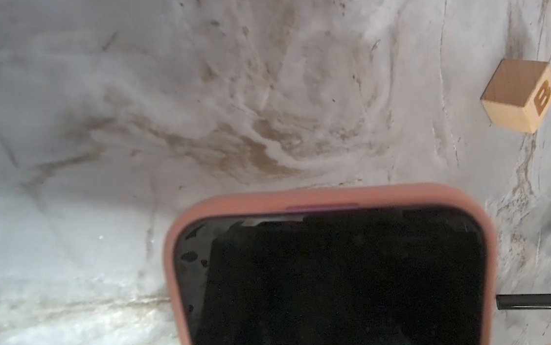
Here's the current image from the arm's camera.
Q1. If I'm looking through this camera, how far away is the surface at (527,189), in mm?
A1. 272

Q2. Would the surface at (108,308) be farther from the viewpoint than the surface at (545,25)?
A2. no

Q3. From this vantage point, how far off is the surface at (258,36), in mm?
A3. 125

